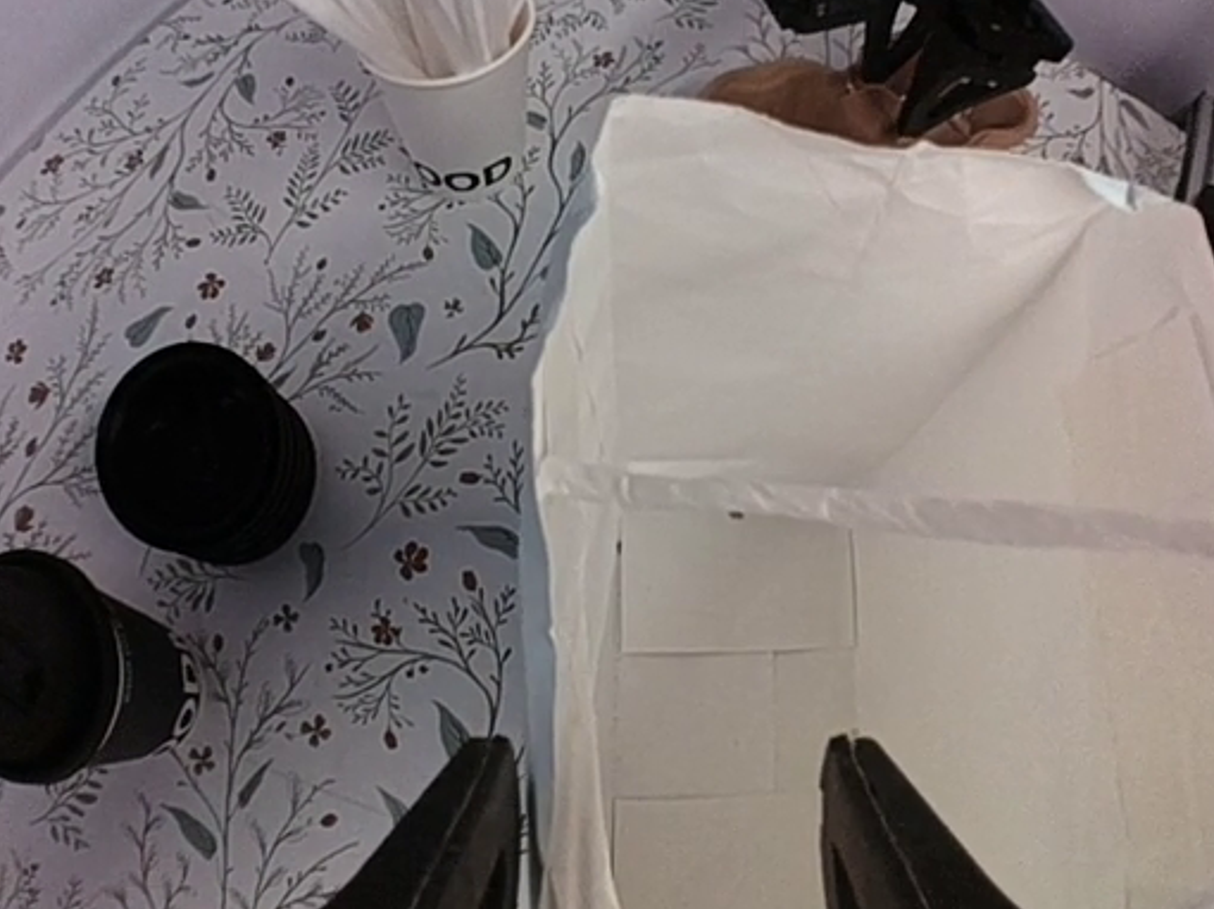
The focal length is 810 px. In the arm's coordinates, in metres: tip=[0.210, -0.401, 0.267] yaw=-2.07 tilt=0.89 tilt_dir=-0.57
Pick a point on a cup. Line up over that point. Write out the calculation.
Cup: at (203, 448)
Going straight down, the gripper lands at: (619, 741)
Offset right in the image ≈ -0.186 m
Offset up in the image ≈ 0.108 m
Image right, in the arm's axes = (cos(yaw), sin(yaw)) = (cos(-2.07), sin(-2.07)) = (-0.479, -0.878)
Image up, in the arm's axes = (-sin(yaw), cos(yaw)) = (0.878, -0.479)
Move = offset right · image right + offset up · image up = -0.186 · (-0.479, -0.878) + 0.108 · (0.878, -0.479) = (0.184, 0.112) m
Target = tip + move = (0.210, -0.401) + (0.184, 0.112) = (0.394, -0.289) m
Length of the move = √(0.184² + 0.112²) = 0.215 m
Lined up to begin with (within 0.02 m)? 0.215 ≥ 0.02, so no
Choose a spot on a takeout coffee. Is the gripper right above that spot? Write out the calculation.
Takeout coffee: at (65, 679)
Going straight down, the gripper lands at: (619, 741)
Offset right in the image ≈ -0.196 m
Offset up in the image ≈ 0.000 m
Image right, in the arm's axes = (cos(yaw), sin(yaw)) = (cos(-2.07), sin(-2.07)) = (-0.479, -0.878)
Image up, in the arm's axes = (-sin(yaw), cos(yaw)) = (0.878, -0.479)
Move = offset right · image right + offset up · image up = -0.196 · (-0.479, -0.878) + 0.000 · (0.878, -0.479) = (0.094, 0.172) m
Target = tip + move = (0.210, -0.401) + (0.094, 0.172) = (0.304, -0.229) m
Length of the move = √(0.094² + 0.172²) = 0.196 m
Lined up (within 0.02 m)? 0.196 ≥ 0.02, so no
